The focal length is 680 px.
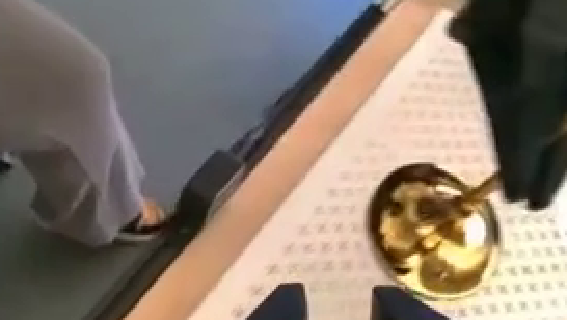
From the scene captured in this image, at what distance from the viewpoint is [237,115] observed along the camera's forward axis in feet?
5.25

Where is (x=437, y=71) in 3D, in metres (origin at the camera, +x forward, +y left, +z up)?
(0.485, -0.110, 0.062)

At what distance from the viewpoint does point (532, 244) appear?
0.44 meters

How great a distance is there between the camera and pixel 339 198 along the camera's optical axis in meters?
0.40

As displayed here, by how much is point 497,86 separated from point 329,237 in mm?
158

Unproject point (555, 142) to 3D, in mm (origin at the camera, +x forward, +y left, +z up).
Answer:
(240, -97, 6)

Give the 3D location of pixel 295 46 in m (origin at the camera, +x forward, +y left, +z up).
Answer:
(1.763, -0.033, 0.291)

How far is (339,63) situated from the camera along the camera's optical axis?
26.56 inches

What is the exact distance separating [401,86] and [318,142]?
160 millimetres

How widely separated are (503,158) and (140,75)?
140.0cm

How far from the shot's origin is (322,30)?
182.3cm

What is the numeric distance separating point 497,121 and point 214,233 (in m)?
0.32

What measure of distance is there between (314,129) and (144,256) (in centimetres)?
19.9

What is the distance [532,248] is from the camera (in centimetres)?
43.5

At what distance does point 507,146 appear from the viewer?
24.5 centimetres

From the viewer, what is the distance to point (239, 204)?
556mm

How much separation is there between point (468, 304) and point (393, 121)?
5.03 inches

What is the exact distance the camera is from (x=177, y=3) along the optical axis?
171.2cm
